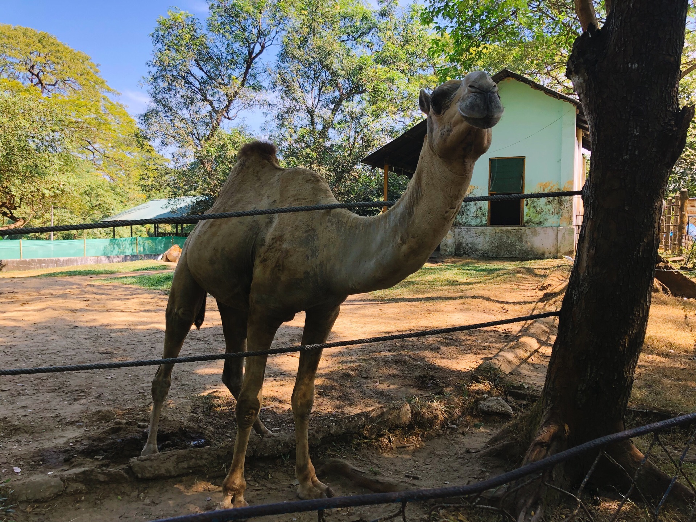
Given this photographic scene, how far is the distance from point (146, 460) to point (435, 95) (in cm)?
290

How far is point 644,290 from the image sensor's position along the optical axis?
2.67 metres

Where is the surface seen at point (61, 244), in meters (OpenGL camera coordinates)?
(-15.67, 0.92, -25.28)

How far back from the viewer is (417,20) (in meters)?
27.4

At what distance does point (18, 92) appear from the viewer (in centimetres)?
2552

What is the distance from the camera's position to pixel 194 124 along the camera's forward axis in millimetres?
22953

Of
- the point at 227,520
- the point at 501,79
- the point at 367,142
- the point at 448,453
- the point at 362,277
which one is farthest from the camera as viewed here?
the point at 367,142

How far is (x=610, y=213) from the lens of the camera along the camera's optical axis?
265cm

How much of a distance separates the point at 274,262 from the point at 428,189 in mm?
1091

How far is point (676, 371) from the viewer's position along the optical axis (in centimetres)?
510

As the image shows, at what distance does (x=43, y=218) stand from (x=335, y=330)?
2641cm

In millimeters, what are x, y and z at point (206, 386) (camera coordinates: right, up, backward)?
(-1585, -1407, -5156)

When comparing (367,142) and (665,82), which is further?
(367,142)

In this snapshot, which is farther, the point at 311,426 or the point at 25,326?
the point at 25,326

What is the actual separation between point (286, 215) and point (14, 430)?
10.2 ft

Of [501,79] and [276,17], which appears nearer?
[501,79]

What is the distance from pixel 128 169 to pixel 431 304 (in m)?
35.3

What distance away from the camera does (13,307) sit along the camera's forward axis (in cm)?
1054

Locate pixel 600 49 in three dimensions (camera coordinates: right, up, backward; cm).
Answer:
(149, 124, -272)

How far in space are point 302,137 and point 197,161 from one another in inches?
207

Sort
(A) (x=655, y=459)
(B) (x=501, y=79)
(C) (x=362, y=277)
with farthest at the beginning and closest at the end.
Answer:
(B) (x=501, y=79) > (A) (x=655, y=459) > (C) (x=362, y=277)

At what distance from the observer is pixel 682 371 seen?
16.7 feet

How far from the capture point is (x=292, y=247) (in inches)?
106
